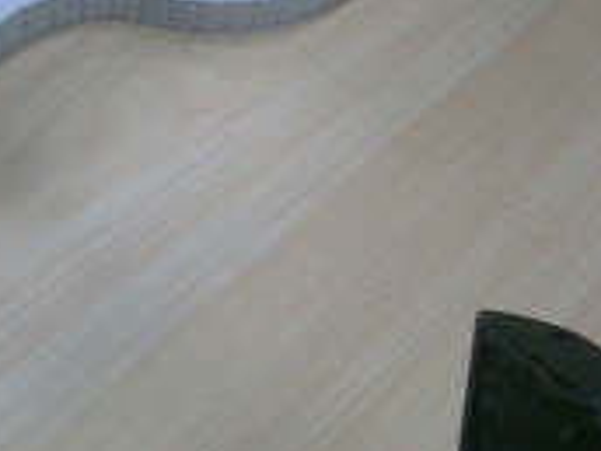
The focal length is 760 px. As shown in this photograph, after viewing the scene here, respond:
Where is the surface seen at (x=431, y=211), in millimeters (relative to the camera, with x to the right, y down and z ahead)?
(42, -4, 268)

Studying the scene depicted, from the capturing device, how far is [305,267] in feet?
0.81

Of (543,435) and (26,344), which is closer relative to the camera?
(543,435)

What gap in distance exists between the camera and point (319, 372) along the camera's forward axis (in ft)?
0.77

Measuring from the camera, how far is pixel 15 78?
0.821 ft

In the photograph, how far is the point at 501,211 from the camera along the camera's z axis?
0.28 m

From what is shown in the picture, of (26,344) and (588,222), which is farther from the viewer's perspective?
(588,222)

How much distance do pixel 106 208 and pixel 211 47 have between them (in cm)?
7.4

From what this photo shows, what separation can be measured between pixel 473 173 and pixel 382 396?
0.290ft

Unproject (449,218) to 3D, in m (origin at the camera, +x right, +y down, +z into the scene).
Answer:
(0.048, -0.002, 0.269)

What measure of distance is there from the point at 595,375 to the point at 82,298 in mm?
168

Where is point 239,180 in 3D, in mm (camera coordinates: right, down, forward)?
(-21, -15, 255)

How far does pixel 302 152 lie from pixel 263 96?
0.03 meters

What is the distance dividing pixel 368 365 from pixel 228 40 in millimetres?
125

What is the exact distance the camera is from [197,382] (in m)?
0.22

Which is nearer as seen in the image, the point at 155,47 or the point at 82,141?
the point at 82,141

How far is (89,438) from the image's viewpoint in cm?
20.6

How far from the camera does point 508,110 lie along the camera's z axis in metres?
0.29

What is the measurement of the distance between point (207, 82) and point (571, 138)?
0.13 metres

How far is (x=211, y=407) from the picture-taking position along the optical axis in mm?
220

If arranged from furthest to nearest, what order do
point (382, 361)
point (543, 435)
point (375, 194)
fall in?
point (375, 194) → point (382, 361) → point (543, 435)

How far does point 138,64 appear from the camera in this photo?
0.867ft

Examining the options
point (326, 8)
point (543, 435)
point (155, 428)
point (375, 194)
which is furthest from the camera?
point (326, 8)
